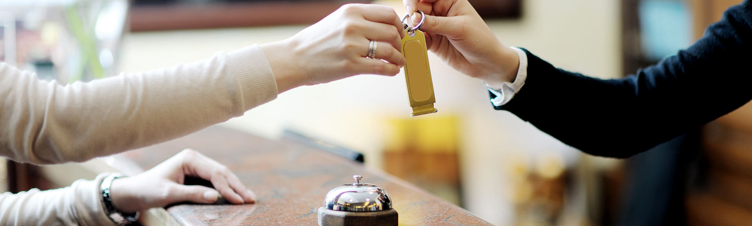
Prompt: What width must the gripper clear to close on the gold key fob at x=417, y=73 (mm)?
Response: The real width of the gold key fob at x=417, y=73 is roughly 25 mm.

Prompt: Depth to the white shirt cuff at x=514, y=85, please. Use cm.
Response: The distance from the camera to the white shirt cuff at x=514, y=85 is 88.8 cm.

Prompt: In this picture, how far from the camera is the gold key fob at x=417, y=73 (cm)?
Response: The gold key fob at x=417, y=73 lies at roughly 78.2 cm from the camera.

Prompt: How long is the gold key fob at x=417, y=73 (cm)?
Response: The physical length of the gold key fob at x=417, y=73 comes to roughly 9.4 cm.

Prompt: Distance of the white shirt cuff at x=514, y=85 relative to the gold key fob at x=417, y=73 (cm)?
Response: The segment joining the gold key fob at x=417, y=73 and the white shirt cuff at x=514, y=85 has a length of 15.4 cm.

